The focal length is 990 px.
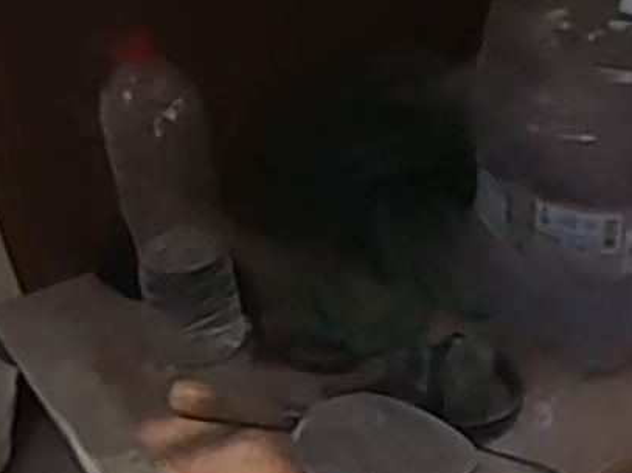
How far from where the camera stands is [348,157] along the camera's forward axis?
3.669 ft

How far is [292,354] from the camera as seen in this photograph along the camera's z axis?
3.286ft

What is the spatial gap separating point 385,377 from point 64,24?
1.573 feet

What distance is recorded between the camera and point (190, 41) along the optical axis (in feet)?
3.68

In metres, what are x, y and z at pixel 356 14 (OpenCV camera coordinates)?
(0.051, -0.244, 1.155)

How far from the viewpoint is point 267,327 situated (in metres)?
1.02

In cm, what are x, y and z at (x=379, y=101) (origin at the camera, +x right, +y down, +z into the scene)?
(7.6, -14.8, 114.0)

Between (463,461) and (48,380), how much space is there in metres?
0.41

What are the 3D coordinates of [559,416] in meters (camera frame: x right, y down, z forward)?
(0.225, 0.165, 0.882)

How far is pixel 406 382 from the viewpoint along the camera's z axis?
874 mm

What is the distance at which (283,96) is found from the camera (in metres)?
1.14

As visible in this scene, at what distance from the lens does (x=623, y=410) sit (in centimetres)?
87.9

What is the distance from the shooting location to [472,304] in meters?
1.00

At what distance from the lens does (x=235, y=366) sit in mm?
952
